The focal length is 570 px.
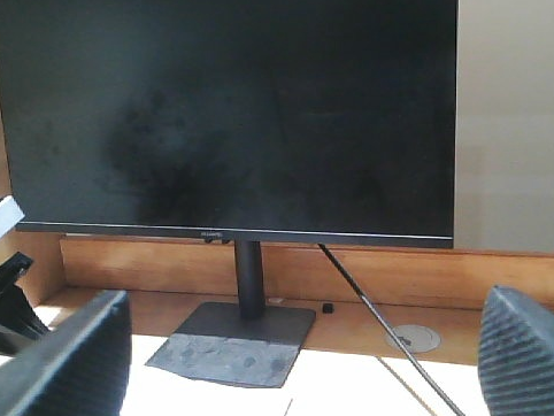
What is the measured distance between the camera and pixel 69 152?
69.8 centimetres

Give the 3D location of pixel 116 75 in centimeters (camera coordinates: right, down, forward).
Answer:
(-18.4, -15.3, 65.5)

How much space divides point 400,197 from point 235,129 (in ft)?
0.649

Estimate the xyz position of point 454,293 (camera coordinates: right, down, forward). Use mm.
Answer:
(254, 122, 799)

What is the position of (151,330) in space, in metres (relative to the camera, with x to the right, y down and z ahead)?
(-0.173, 0.169, 0.798)

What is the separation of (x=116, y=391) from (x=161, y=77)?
566 mm

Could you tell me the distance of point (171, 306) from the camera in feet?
2.844

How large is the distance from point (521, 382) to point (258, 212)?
551 millimetres

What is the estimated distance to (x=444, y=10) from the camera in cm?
54.0

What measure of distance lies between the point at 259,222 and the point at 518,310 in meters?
0.550

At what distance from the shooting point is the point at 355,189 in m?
0.607

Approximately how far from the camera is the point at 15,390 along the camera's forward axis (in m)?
0.079

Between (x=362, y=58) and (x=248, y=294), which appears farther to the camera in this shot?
(x=248, y=294)

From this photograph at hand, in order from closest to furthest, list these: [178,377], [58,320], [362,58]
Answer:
1. [362,58]
2. [178,377]
3. [58,320]

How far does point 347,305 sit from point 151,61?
0.441m

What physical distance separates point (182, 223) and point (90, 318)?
1.917 ft

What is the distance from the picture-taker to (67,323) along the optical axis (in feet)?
0.327

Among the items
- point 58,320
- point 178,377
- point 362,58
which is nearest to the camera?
point 362,58

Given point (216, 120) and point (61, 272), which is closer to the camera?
point (216, 120)

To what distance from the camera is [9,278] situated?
0.556m

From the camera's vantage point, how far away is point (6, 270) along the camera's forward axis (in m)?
0.554

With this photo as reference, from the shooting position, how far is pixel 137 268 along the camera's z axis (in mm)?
920

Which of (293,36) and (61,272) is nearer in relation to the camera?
(293,36)
